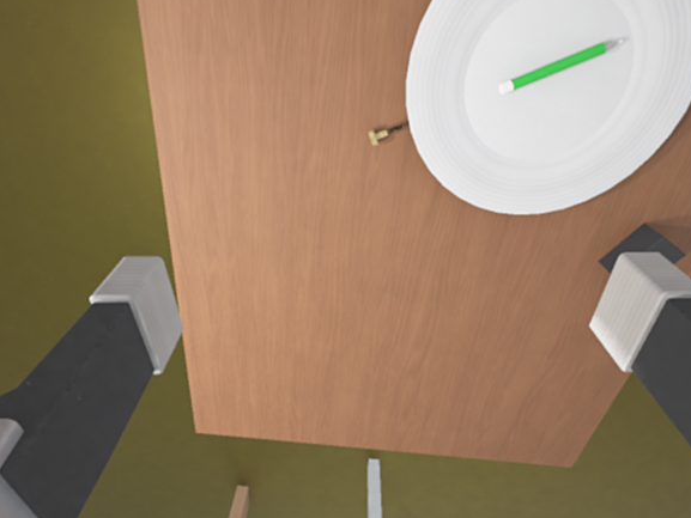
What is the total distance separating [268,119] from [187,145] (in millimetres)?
87

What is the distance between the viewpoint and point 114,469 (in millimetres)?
2110

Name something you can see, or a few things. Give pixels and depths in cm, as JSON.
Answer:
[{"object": "block", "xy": [642, 243], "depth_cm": 41.0}, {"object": "plate", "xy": [565, 110], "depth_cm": 36.4}, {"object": "pen", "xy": [557, 66], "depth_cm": 33.8}, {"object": "bolt", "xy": [382, 133], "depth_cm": 37.4}]

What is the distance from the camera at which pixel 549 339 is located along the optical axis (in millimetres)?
507

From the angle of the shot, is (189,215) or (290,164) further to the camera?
(189,215)

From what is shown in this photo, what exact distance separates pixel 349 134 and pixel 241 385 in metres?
0.379

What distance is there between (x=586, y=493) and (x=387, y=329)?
7.392ft

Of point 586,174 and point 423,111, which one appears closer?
point 423,111

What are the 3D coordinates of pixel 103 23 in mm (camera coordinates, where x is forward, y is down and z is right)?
(1064, -633, -649)

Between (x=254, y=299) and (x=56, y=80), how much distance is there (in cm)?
112.1

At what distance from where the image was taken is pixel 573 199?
39.7 centimetres

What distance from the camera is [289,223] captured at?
43.5 centimetres

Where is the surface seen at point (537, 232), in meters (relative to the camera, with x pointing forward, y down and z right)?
(0.432, -0.029, 0.205)

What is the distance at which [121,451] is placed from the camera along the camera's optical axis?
2.029 metres

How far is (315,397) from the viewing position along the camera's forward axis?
575mm

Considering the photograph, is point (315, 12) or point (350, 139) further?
point (350, 139)

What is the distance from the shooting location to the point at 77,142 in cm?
123.3

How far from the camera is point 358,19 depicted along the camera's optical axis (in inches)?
13.23
